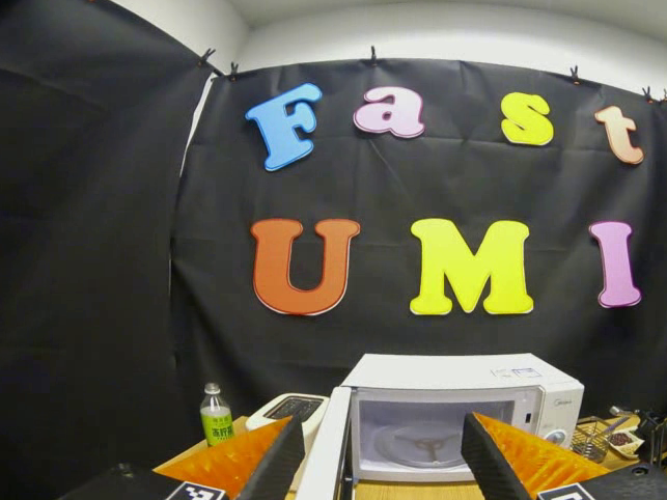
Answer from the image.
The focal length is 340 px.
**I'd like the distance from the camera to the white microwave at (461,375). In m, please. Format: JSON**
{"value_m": 0.515}

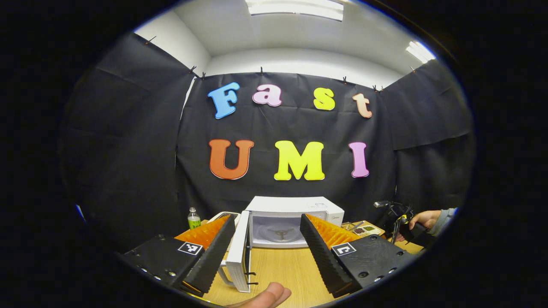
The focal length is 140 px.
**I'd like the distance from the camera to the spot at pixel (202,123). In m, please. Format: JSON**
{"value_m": 0.877}

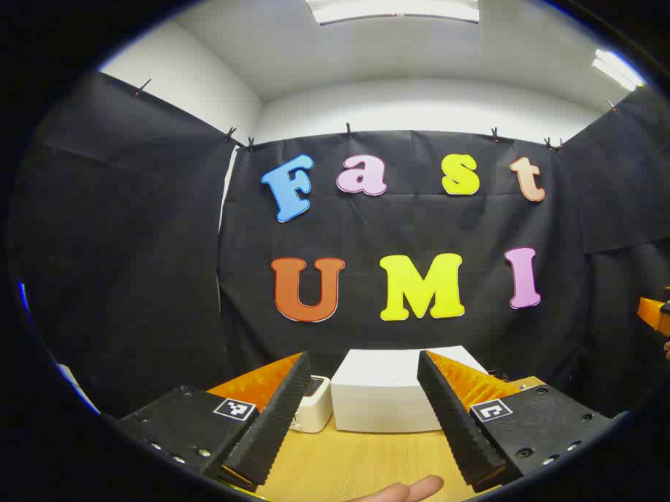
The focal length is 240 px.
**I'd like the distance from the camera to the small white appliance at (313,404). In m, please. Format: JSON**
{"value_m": 0.462}

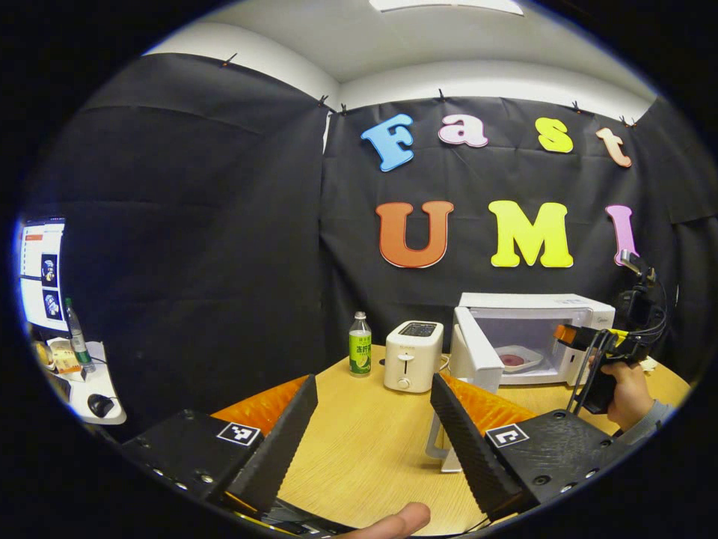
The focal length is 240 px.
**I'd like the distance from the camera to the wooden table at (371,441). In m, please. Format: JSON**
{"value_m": 0.321}

